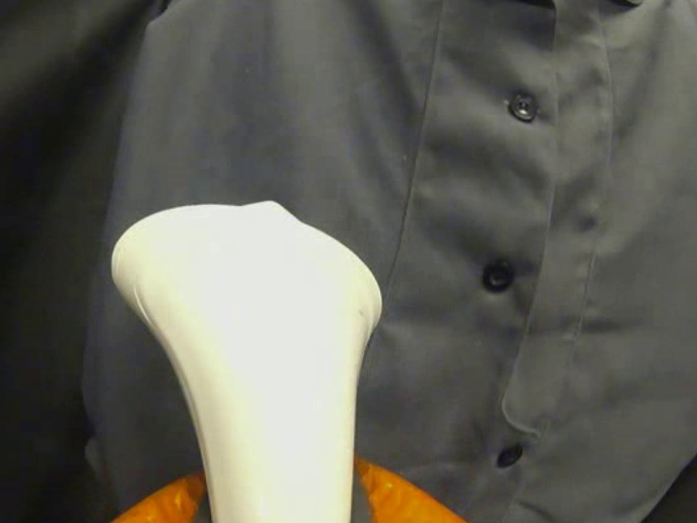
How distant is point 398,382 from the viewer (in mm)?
224

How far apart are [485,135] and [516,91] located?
40 mm

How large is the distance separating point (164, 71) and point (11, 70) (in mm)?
659

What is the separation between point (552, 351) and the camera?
214 mm

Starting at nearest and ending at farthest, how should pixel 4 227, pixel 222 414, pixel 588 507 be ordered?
1. pixel 222 414
2. pixel 588 507
3. pixel 4 227

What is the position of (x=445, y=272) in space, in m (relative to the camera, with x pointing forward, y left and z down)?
(0.223, -0.051, 0.006)

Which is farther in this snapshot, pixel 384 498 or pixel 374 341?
pixel 374 341

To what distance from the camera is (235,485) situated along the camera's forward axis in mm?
96

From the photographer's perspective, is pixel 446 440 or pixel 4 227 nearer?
pixel 446 440

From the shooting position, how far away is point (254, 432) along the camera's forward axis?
104mm

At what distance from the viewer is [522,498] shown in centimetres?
21.2

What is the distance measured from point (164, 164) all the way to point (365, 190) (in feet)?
0.357

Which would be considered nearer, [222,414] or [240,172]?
[222,414]

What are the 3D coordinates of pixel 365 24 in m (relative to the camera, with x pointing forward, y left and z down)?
(0.222, -0.016, -0.162)

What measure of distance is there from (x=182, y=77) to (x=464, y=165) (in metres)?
0.163

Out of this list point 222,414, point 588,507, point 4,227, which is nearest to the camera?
point 222,414

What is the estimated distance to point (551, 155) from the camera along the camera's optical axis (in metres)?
0.213

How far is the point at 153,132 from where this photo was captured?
0.210m

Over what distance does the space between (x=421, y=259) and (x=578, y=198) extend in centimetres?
9.9

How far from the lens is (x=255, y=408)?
10.7 cm

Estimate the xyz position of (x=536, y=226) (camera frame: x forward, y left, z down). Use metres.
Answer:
(0.214, -0.100, -0.022)

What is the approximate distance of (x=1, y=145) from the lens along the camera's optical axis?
56.2 cm

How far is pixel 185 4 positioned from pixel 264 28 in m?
0.052
